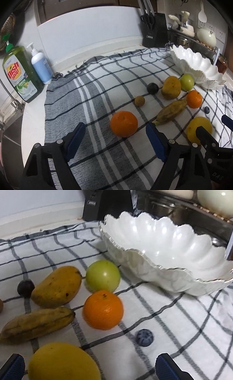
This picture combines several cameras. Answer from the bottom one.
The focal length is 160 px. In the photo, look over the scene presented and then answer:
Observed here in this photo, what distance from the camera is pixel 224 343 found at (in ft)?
0.63

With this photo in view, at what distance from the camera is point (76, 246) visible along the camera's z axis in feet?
1.13

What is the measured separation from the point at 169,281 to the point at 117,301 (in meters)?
0.08

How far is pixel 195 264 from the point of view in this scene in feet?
1.14

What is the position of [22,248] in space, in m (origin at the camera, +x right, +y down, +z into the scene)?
(-0.213, -0.092, 0.320)

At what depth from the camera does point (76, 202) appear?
19.79 inches

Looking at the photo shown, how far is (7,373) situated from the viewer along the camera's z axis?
0.07 m

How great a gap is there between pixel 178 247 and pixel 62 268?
0.30 m

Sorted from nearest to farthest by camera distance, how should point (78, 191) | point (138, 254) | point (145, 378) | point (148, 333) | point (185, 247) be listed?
1. point (145, 378)
2. point (148, 333)
3. point (138, 254)
4. point (185, 247)
5. point (78, 191)

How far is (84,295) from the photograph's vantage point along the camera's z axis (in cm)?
22.7

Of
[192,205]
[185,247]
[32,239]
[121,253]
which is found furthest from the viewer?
[192,205]

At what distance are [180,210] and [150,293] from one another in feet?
1.34

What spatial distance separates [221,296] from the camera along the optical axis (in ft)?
0.93

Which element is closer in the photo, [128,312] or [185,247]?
[128,312]

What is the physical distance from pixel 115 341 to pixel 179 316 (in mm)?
107

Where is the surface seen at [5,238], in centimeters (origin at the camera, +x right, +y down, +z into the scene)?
(-31.4, -15.1, 37.5)

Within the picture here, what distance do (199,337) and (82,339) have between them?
0.527 ft

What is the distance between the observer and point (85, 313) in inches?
7.04

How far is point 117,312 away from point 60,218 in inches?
17.39

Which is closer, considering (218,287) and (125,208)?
(218,287)

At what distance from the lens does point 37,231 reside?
1.357 feet

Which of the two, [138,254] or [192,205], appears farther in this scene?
[192,205]

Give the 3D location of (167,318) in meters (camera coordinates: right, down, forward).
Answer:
(0.074, 0.044, 0.216)
